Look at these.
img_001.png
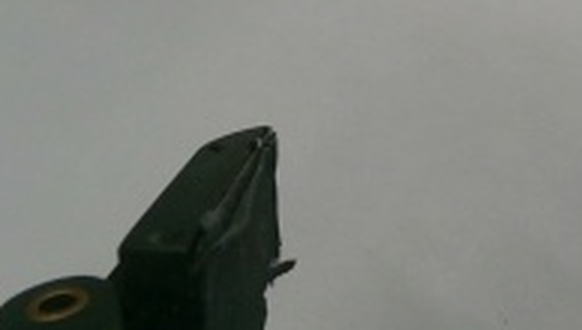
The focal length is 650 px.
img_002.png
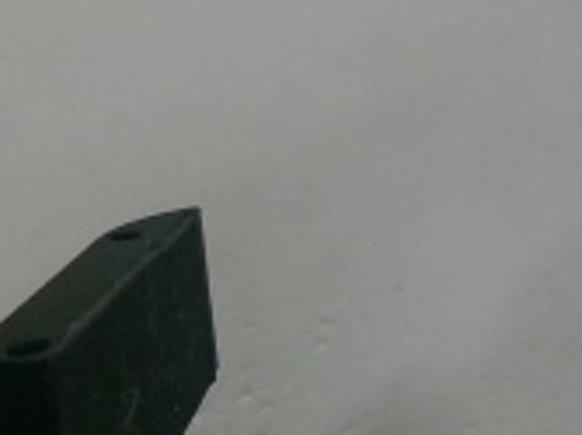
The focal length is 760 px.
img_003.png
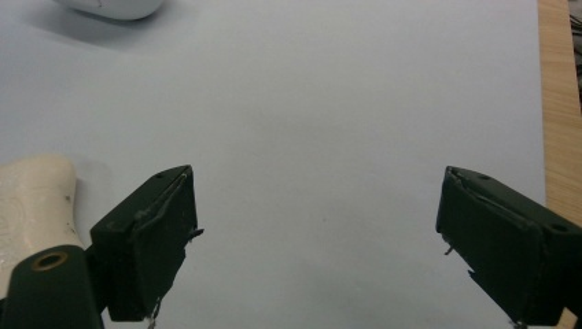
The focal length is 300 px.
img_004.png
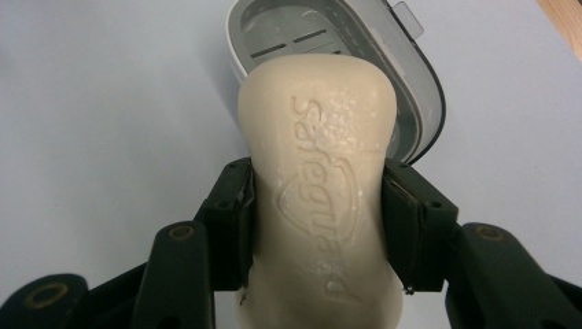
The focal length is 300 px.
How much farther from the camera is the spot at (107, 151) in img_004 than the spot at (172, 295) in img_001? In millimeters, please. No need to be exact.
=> 116
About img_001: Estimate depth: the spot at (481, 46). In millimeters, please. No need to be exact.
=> 201
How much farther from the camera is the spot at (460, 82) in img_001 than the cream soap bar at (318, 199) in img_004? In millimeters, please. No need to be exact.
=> 122
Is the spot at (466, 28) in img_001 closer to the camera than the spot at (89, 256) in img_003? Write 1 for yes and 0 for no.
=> 0
